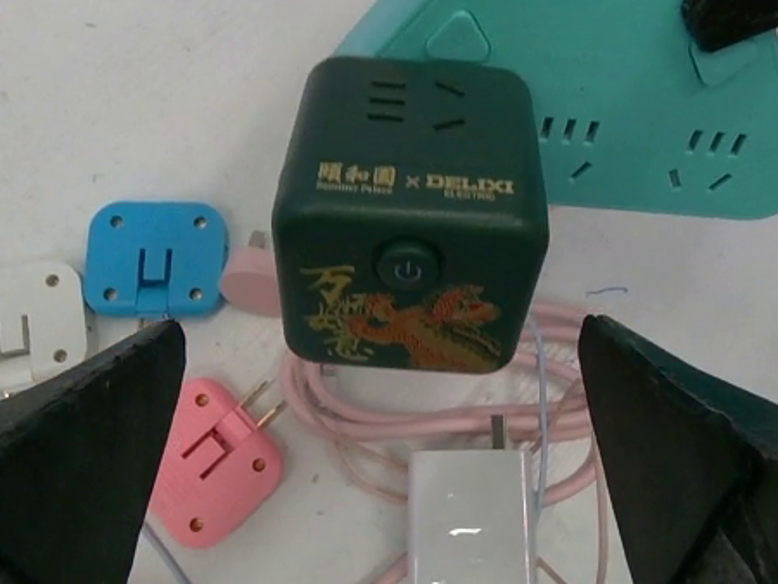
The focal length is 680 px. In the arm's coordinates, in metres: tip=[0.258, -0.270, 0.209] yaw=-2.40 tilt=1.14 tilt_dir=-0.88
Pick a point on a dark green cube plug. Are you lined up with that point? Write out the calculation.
Dark green cube plug: pixel (412, 211)
Where the gripper would land if lowered straight down: (383, 327)
Offset right in the image ≈ 0.003 m
Offset up in the image ≈ 0.018 m
Image right, in the arm's axes = (cos(yaw), sin(yaw)) = (cos(-2.40), sin(-2.40)) = (-0.737, -0.675)
Image up, in the arm's axes = (-sin(yaw), cos(yaw)) = (0.675, -0.737)
Move = offset right × image right + offset up × image up = 0.003 × (-0.737, -0.675) + 0.018 × (0.675, -0.737) = (0.010, -0.015) m
Target = tip + move = (0.258, -0.270) + (0.010, -0.015) = (0.268, -0.285) m
Distance to move = √(0.010² + (-0.015)²) = 0.018 m
Lined up (within 0.02 m)? 0.018 < 0.02, so yes
